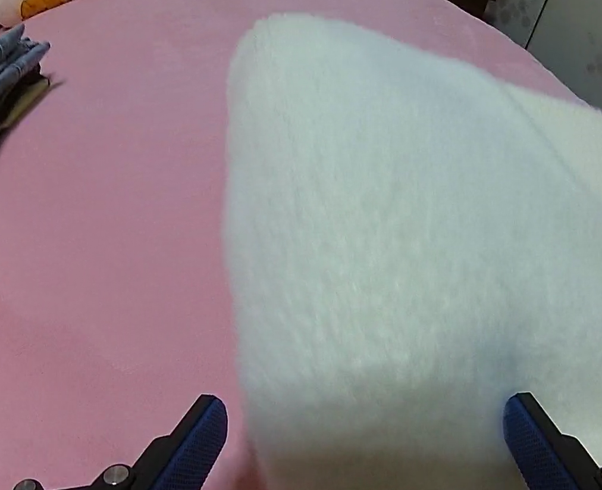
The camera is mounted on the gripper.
Looking at this photo, is point (432, 378) farther from the camera than the pink bed cover @ (83, 228)? (yes/no)
Answer: No
Taking depth into account, what's the distance between point (76, 258) and point (360, 347)? Spell it out.
Answer: Fifteen centimetres
What is the depth value of point (580, 389)? Spell it out.
Answer: Ten centimetres
What's the distance to point (550, 81) from the camera position? Spell it out.
Answer: Thirty-nine centimetres
Quick one: depth of point (80, 85)? Spell it out.
Answer: Thirty-two centimetres
